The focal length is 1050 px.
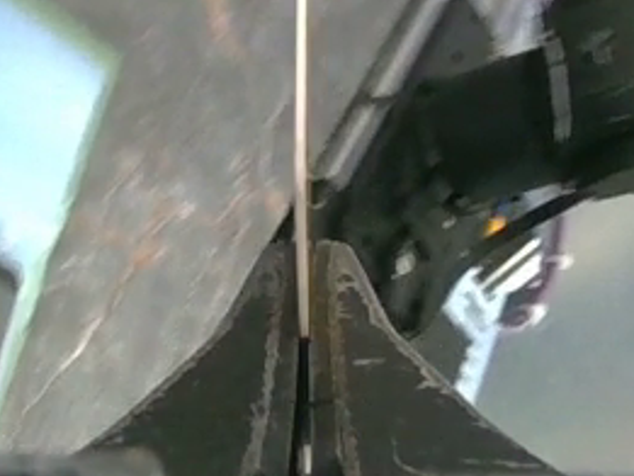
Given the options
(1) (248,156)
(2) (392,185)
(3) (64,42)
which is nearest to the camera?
(3) (64,42)

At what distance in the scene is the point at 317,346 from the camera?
10.6cm

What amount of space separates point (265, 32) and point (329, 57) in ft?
0.18

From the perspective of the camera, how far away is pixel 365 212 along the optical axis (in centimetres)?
44.4

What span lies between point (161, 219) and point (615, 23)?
19.4 centimetres

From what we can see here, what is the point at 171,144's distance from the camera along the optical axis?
379mm

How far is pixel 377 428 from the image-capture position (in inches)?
3.35

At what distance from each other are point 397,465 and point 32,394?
0.26 metres

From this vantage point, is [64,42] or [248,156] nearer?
[64,42]

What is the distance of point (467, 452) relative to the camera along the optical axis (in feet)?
0.26

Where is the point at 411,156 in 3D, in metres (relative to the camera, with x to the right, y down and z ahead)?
(0.043, -0.038, 0.477)

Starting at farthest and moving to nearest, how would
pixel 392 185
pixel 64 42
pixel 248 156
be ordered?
1. pixel 392 185
2. pixel 248 156
3. pixel 64 42

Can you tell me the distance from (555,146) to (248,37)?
0.14 meters

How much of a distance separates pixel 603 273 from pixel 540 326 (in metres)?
0.09

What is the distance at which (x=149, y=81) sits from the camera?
1.234 ft

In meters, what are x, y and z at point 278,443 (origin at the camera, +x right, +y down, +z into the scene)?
(-0.003, 0.016, 0.083)

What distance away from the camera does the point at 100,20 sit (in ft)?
1.19

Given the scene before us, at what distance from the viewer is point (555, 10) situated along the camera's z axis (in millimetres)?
428

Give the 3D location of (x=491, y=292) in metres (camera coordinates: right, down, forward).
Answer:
(0.086, 0.026, 0.521)

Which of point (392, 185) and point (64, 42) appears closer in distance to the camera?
point (64, 42)

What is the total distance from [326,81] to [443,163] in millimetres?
66

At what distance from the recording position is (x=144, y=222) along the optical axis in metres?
0.36
